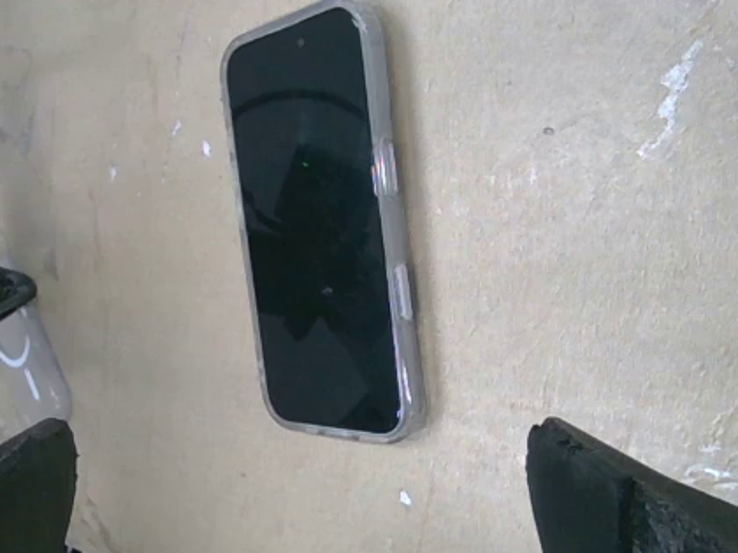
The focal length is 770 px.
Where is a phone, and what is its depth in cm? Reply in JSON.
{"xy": [308, 64], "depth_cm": 26.1}
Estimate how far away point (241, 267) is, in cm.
32.1
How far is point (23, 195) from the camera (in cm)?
43.4
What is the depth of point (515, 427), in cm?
24.7
